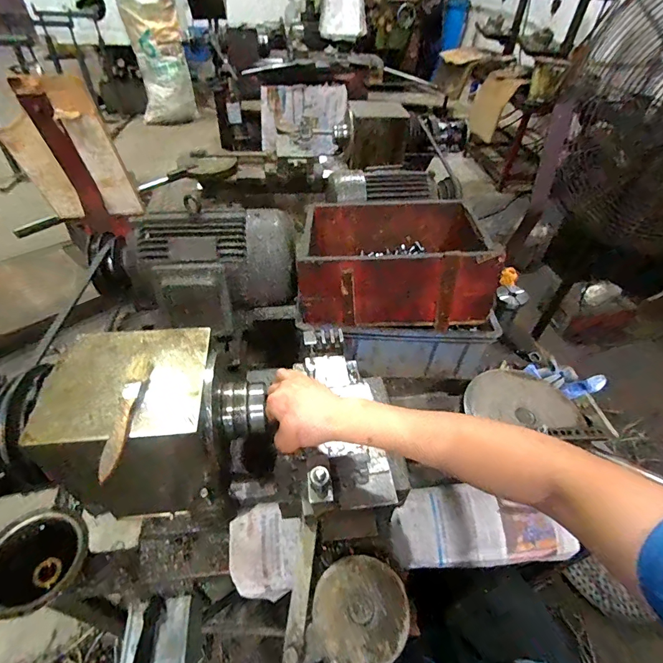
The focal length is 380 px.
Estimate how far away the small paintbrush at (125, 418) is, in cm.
40.1
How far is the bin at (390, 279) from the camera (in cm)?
76.3
